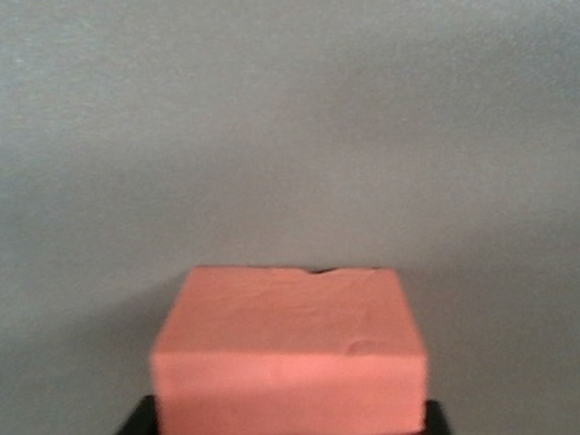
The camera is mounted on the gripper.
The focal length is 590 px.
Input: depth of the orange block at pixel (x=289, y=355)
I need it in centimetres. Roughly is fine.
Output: Roughly 12 cm
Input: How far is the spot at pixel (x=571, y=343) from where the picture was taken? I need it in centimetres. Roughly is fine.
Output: Roughly 18 cm
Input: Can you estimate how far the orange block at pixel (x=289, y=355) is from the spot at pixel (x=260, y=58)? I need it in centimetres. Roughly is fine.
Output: Roughly 8 cm
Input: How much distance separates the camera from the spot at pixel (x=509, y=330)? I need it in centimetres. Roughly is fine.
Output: Roughly 18 cm
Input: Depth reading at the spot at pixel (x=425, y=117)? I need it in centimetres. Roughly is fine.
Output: Roughly 17 cm
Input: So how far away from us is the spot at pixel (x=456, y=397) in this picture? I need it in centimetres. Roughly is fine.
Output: Roughly 19 cm
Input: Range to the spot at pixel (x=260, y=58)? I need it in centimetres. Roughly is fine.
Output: Roughly 16 cm
